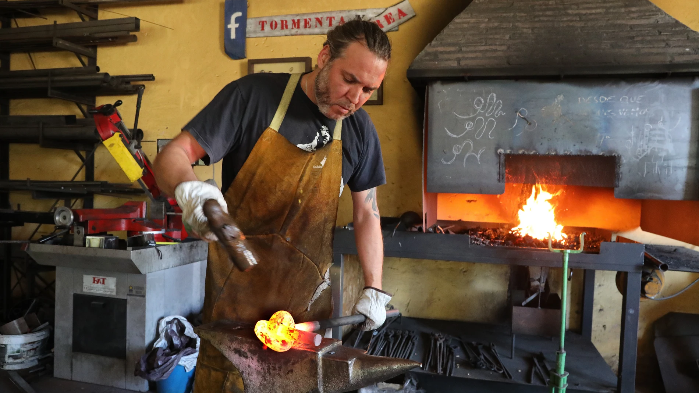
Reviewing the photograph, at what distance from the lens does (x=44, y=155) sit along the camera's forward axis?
4.26 m

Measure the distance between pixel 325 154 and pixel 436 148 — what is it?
1404 millimetres

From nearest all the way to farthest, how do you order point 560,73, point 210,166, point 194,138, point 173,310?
point 194,138, point 560,73, point 173,310, point 210,166

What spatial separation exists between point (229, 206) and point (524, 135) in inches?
79.5

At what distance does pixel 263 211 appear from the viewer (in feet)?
5.28

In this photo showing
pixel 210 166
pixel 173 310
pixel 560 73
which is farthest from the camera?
pixel 210 166

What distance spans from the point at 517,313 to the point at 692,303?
61.7 inches

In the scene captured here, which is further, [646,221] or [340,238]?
[646,221]

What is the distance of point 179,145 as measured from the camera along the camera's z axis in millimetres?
1378

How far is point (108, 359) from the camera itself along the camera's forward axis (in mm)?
2951

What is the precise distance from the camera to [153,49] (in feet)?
13.3

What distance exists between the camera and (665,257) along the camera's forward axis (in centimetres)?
262

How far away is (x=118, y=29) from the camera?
3801mm

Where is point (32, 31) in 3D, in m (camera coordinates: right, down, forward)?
(-2.86, -1.49, 3.88)

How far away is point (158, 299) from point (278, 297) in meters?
1.76

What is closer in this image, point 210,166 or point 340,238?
point 340,238

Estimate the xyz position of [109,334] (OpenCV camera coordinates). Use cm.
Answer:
(-164, 95, 294)

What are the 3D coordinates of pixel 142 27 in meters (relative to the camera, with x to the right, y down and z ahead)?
(-1.96, -1.59, 4.06)

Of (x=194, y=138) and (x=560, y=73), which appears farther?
(x=560, y=73)

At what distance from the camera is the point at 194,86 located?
3.96 m

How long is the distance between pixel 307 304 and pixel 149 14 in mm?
3640

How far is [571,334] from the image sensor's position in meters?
3.45

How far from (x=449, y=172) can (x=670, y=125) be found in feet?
4.38
